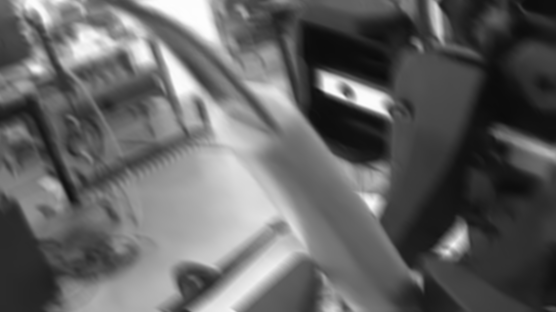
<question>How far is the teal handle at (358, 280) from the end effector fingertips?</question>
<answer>4 millimeters</answer>
